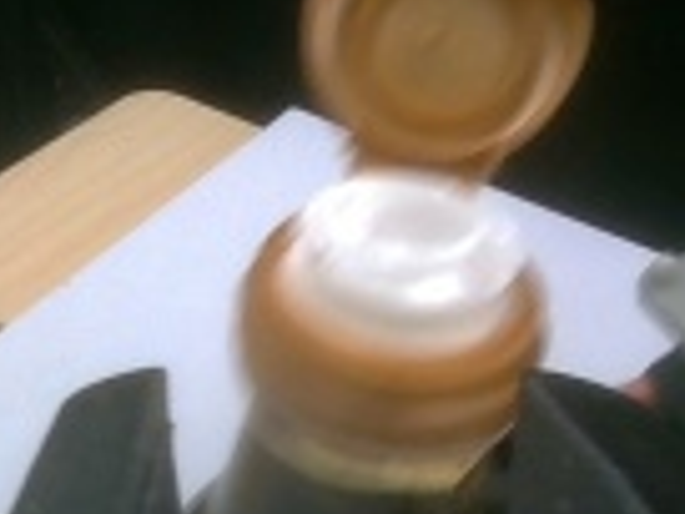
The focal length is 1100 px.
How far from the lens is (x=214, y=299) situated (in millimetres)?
501

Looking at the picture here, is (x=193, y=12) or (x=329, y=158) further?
(x=193, y=12)

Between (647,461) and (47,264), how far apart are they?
0.482 m

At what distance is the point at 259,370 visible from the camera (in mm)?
145

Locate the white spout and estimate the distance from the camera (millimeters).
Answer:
(405, 259), 140 millimeters

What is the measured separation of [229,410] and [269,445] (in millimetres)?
297

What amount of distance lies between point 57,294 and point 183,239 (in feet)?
0.243

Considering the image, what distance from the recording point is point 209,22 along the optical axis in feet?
4.147

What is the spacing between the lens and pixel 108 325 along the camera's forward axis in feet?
1.560

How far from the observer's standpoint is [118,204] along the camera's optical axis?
0.586 m

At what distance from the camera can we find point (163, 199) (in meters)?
0.596

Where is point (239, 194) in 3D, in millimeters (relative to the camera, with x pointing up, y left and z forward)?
(32, 55, 572)

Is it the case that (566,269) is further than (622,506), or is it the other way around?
(566,269)

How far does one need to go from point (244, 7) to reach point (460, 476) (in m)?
1.123

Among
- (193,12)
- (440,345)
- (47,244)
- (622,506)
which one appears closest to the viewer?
(622,506)

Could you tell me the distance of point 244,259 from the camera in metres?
0.530

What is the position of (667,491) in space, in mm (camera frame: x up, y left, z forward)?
(-17, -24, 81)

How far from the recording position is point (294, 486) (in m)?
0.153
